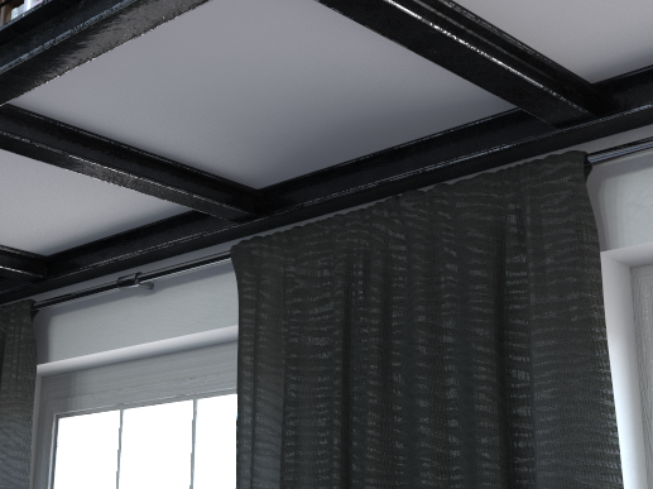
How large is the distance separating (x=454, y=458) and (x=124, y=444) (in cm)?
133

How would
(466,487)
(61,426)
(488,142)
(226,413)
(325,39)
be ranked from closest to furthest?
(325,39), (466,487), (488,142), (226,413), (61,426)

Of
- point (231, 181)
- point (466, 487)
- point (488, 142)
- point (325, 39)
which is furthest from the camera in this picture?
point (231, 181)

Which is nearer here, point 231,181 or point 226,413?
point 231,181

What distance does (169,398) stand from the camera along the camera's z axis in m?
3.06

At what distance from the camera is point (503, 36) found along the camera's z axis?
1904 millimetres

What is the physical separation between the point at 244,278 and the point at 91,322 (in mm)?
728

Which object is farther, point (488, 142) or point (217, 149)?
point (217, 149)

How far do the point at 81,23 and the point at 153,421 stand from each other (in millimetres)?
1625

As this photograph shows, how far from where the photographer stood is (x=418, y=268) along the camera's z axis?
225cm

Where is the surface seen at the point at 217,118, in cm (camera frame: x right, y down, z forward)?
(-22, -26, 227)

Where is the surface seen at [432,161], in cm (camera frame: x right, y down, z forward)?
(22, -18, 237)

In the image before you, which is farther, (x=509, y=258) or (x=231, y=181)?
(x=231, y=181)

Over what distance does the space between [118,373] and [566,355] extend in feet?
5.32

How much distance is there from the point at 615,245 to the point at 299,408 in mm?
742

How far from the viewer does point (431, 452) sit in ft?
6.98

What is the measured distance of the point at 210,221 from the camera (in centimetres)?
282

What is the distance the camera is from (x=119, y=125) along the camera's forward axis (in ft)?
7.55

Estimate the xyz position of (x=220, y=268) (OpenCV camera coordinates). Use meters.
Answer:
(-0.27, 0.06, 2.84)

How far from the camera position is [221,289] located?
282cm

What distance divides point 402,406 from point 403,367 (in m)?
0.08

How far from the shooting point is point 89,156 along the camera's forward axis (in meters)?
2.35

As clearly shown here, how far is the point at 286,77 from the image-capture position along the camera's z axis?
2.08m
